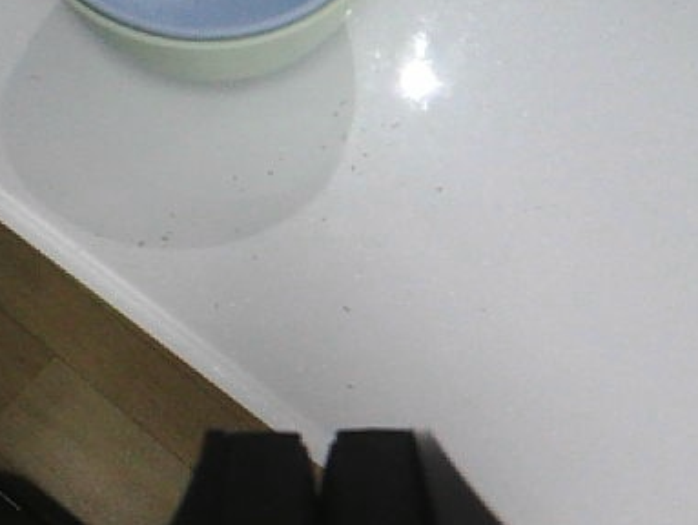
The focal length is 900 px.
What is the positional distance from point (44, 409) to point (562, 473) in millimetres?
938

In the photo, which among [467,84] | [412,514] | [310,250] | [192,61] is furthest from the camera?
[467,84]

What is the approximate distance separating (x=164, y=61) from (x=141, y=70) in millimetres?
48

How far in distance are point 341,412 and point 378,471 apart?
0.695 ft

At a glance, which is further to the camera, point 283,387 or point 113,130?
point 113,130

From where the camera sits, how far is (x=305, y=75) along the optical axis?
1.196ft

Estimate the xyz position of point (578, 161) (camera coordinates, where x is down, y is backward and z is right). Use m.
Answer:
(-0.040, -0.358, 0.090)

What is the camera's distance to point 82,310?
1.171 m

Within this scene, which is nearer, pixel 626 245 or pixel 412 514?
pixel 412 514

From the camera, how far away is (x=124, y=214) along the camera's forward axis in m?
0.337

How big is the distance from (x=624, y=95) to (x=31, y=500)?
893 millimetres

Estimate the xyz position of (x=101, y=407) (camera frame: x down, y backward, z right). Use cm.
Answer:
(18.4, -112.8, -31.5)

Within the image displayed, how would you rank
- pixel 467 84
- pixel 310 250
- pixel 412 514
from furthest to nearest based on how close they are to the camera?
pixel 467 84 > pixel 310 250 > pixel 412 514

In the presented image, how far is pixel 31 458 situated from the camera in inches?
43.38

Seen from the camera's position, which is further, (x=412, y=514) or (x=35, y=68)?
(x=35, y=68)

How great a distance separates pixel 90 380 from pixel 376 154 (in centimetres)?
88.0

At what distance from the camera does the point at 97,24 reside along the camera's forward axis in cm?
30.2

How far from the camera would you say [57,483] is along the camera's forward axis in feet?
3.584

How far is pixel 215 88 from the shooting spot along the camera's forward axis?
1.179 ft

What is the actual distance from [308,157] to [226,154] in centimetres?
3.2

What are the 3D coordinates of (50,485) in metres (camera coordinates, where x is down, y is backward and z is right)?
(0.274, -1.091, -0.367)

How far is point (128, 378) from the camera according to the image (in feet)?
3.753

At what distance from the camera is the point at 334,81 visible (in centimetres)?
36.5
